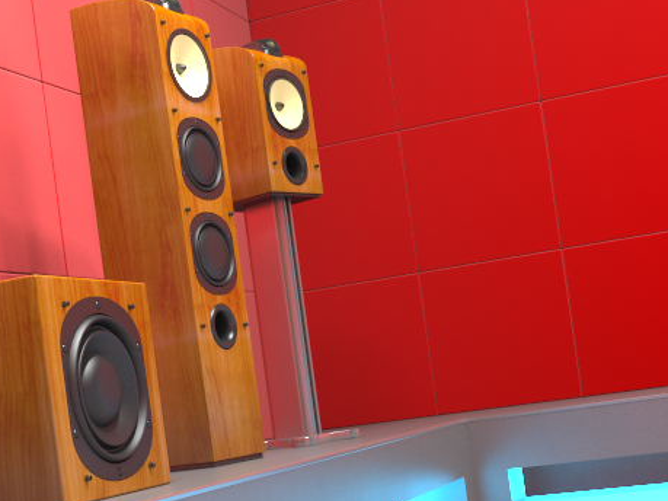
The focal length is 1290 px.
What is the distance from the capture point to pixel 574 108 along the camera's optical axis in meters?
4.35

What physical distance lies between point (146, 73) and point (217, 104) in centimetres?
21

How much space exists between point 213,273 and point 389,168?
1845mm

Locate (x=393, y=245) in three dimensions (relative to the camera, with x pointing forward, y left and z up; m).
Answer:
(4.53, -0.21, 0.02)

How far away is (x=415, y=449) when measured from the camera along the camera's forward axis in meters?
3.09

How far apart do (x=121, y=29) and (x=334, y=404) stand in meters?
2.07

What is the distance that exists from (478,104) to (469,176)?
25 centimetres

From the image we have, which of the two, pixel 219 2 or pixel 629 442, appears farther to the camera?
pixel 219 2

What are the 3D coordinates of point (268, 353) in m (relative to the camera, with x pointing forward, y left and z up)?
(3.35, 0.17, -0.27)

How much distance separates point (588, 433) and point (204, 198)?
1319mm

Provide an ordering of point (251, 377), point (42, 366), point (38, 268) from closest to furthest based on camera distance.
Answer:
point (42, 366), point (251, 377), point (38, 268)

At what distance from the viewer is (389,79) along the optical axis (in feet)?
15.0

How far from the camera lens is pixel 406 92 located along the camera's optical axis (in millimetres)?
4551

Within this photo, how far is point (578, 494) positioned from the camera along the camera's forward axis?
11.8 feet

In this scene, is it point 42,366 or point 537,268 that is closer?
point 42,366

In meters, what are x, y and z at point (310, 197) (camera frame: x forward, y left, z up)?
(3.39, 0.06, 0.14)

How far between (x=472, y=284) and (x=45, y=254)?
1.73 metres

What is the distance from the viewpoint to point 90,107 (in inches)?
113

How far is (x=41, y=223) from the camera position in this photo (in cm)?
317

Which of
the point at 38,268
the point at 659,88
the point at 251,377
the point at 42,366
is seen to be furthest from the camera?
the point at 659,88

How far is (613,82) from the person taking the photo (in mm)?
4315

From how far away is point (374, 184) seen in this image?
457 cm
